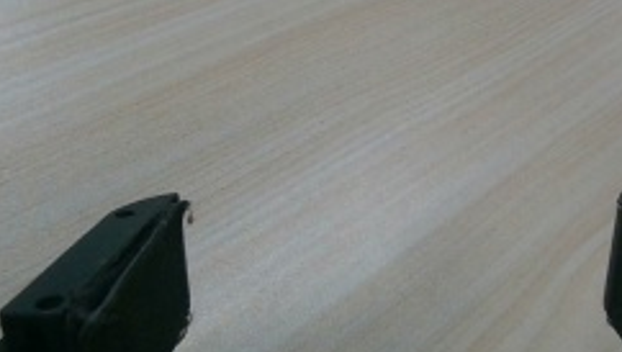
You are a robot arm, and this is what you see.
Question: Range to point x=595, y=278?
Answer: 0.145 m

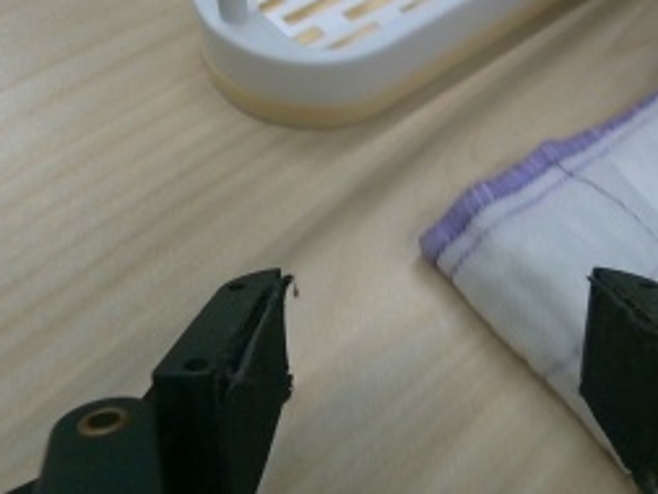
Question: Range to point x=245, y=432?
Answer: 0.078 m

